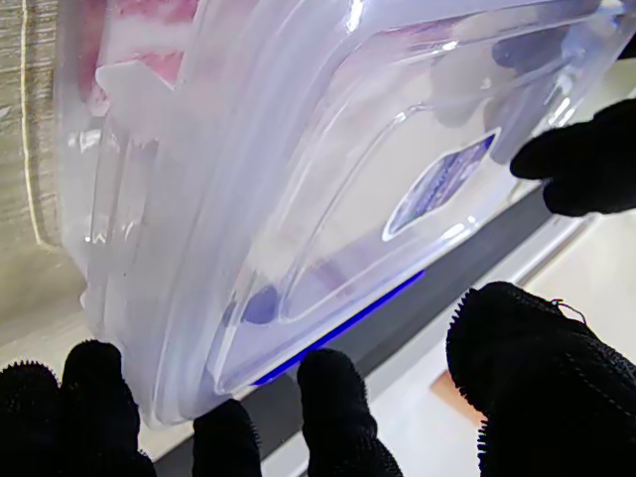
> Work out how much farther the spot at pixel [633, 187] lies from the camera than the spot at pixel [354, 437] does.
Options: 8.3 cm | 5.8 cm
8.3 cm
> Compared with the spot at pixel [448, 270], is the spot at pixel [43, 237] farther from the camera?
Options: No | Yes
No
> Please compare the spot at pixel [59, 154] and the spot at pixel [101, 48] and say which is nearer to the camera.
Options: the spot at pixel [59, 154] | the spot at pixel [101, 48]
the spot at pixel [101, 48]
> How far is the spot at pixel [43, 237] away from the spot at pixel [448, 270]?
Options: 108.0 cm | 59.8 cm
59.8 cm
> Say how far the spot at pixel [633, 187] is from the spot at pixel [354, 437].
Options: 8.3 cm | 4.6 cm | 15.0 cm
15.0 cm
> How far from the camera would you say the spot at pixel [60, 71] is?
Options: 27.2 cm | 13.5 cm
13.5 cm
